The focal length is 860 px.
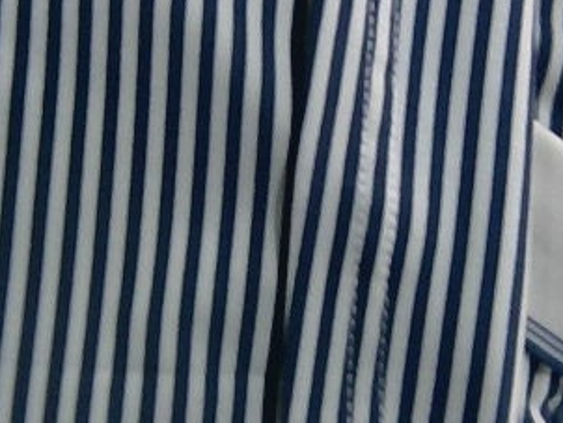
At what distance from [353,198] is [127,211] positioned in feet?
0.147

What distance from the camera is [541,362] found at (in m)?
0.186

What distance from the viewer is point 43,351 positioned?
168 mm

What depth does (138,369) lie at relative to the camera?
0.561 ft

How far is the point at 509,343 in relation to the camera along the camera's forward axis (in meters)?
0.175

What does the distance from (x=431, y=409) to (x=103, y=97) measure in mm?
90

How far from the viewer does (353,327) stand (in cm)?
17.3

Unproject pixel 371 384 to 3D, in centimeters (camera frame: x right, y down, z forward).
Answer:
(1.8, 3.4, 17.5)

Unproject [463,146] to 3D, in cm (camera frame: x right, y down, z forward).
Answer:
(3.7, -1.3, 17.6)

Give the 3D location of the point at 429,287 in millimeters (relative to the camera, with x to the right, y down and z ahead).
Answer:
(30, 15, 175)

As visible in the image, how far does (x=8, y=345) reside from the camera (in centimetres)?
16.7

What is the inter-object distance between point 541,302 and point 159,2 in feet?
0.330

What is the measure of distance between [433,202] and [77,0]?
8.2 cm

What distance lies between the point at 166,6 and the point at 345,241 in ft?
0.193

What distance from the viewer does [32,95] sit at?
0.168m

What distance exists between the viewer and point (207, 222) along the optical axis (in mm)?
174

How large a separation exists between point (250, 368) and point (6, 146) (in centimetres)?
6.6

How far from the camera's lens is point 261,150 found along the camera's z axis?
0.570 feet
